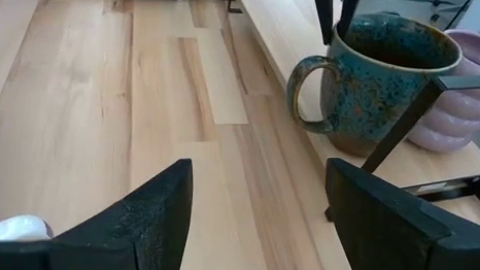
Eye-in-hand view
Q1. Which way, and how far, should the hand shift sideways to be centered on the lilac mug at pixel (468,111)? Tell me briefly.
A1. That's 21.1 centimetres to the right.

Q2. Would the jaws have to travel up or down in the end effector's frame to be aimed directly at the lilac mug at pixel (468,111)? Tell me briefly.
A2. You'd move down.

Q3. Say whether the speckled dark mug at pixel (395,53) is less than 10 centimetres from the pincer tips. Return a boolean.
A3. false

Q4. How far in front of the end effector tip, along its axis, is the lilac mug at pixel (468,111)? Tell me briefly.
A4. Around 19.6 centimetres to go.

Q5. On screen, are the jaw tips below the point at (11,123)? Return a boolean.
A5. True.

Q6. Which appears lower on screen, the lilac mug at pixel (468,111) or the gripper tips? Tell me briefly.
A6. In the photo, the gripper tips appear lower than the lilac mug at pixel (468,111).

